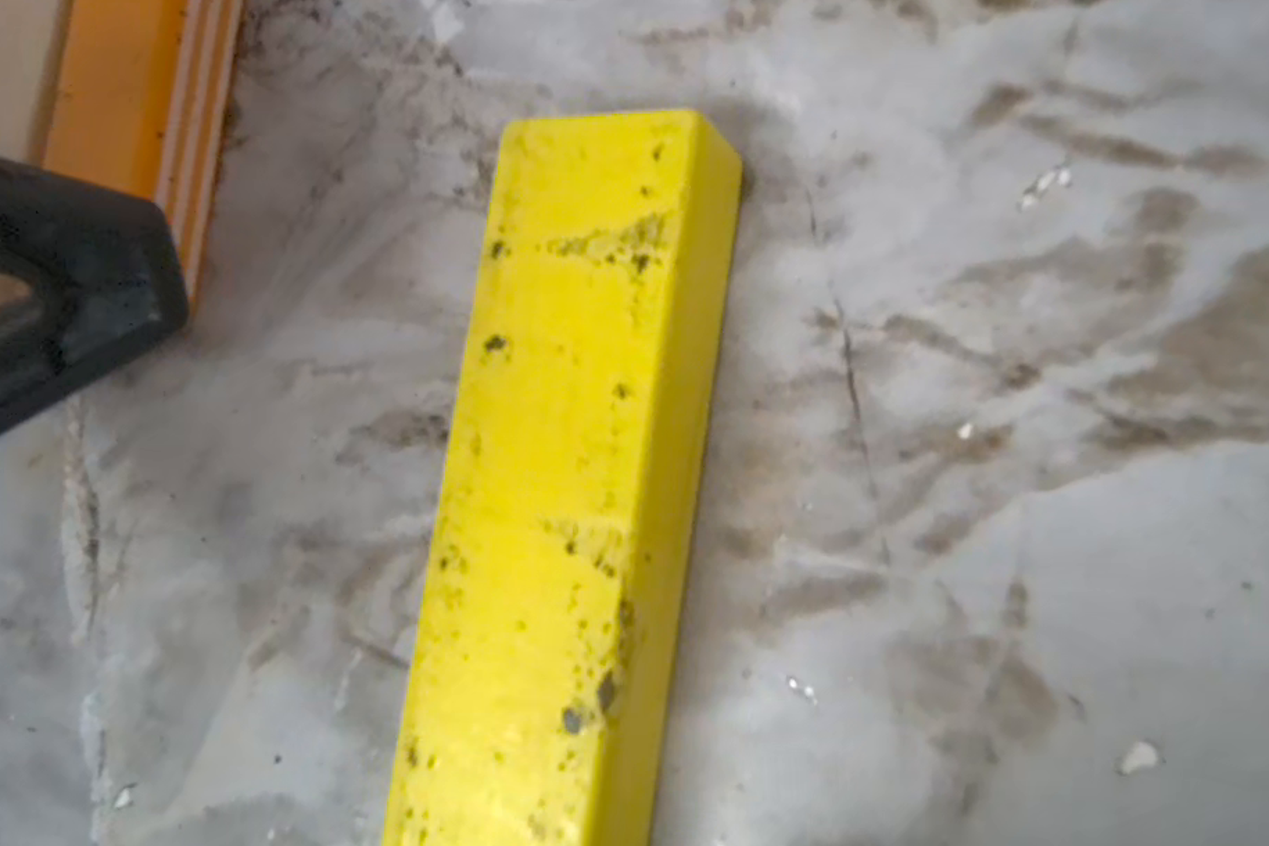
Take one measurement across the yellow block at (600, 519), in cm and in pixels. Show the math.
True size ≈ 3.1 cm
Edge pixels: (442, 496), (691, 533)
Apparent size = √((691 - 442)² + (533 - 496)²) = 252 px
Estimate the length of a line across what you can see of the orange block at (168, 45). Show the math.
True size ≈ 3.0 cm
Edge pixels: (68, 29), (231, 56)
Apparent size = √((231 - 68)² + (56 - 29)²) = 165 px
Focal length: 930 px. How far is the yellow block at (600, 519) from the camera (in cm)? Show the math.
Distance from the camera = focal length · true size / apparent size = 930 · 3.1 / 252 = 11.4 cm
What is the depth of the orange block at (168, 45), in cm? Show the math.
Distance from the camera = focal length · true size / apparent size = 930 · 3.0 / 165 = 16.9 cm
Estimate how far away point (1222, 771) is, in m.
0.091
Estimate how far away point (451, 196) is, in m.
0.143
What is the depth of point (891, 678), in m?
0.105
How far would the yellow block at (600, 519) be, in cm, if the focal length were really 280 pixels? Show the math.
Distance from the camera = focal length · true size / apparent size = 280 · 3.1 / 252 = 3.4 cm
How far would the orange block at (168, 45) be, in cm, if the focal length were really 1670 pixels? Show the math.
Distance from the camera = focal length · true size / apparent size = 1670 · 3.0 / 165 = 30.4 cm
